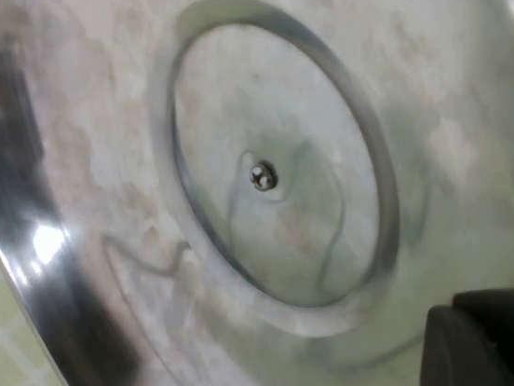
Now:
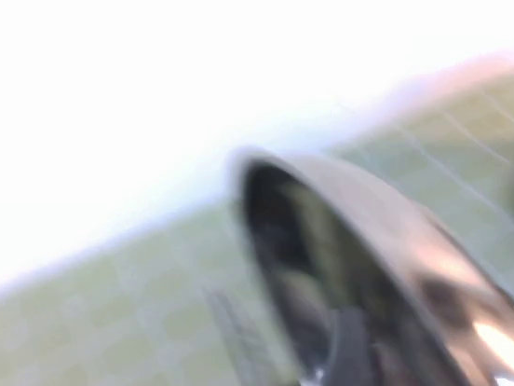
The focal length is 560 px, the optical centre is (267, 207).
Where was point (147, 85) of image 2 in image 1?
out of view
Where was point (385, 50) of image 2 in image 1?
out of view
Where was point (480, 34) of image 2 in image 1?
out of view
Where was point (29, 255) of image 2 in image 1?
out of view
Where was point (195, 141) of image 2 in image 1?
out of view
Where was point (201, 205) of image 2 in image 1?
out of view
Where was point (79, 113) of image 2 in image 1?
out of view
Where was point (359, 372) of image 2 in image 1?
on the gripper
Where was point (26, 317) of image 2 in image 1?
out of view
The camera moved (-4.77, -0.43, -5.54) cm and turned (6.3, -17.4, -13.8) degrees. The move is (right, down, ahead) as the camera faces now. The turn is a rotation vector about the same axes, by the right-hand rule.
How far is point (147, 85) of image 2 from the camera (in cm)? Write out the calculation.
Match in image 1: out of view, so can't triangulate
Depth: about 44.0 cm
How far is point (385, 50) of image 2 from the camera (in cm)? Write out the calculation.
Match in image 1: out of view, so can't triangulate
Depth: about 50.8 cm
